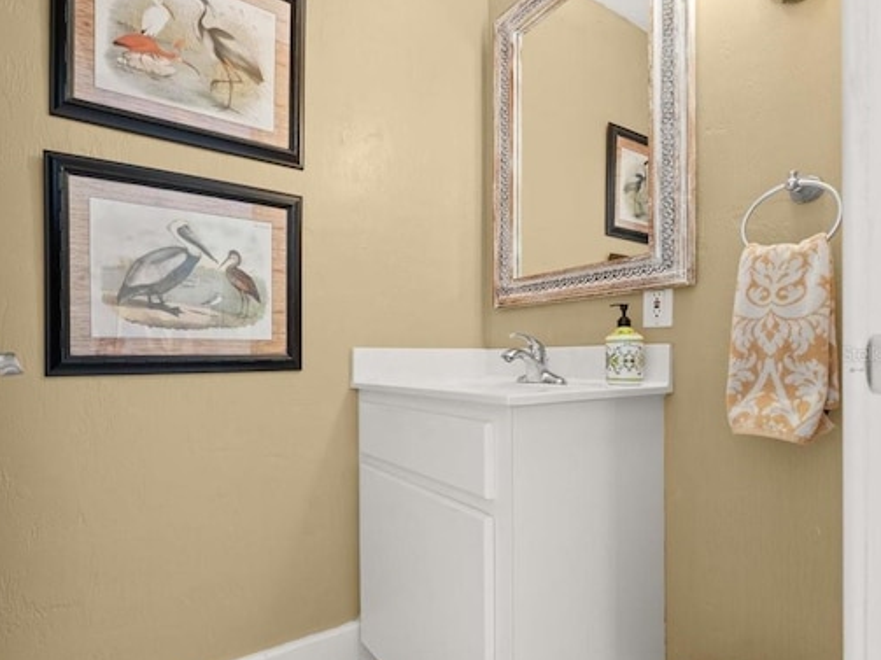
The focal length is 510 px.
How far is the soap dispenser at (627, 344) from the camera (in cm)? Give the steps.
Edge pixels: (625, 303), (624, 384)
Real span ≈ 20.2 cm
Span in pixels = sqrt((625 - 624)^2 + (384 - 303)^2) = 81 px
Distance from the camera = focal length * real span / span in pixels = 510 * 20.2 / 81 = 127.2 cm
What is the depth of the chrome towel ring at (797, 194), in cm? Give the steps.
Edge pixels: (740, 219), (842, 219)
Real span ≈ 20.0 cm
Span in pixels = 842 - 740 = 102 px
Distance from the camera = focal length * real span / span in pixels = 510 * 20.0 / 102 = 100.0 cm
